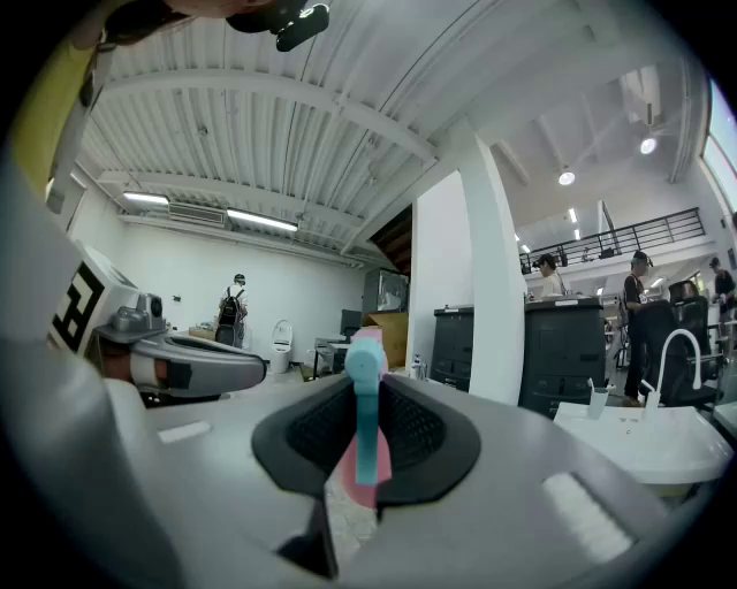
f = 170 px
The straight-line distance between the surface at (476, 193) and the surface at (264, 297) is 3.92 meters.
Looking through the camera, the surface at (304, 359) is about 3.54 meters away.
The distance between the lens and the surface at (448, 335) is 1.35 meters.
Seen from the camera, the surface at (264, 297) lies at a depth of 3.40 meters.
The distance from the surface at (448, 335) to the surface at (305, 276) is 3.35 meters.
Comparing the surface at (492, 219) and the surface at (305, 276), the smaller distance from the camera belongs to the surface at (492, 219).
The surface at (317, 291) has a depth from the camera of 3.92 meters.
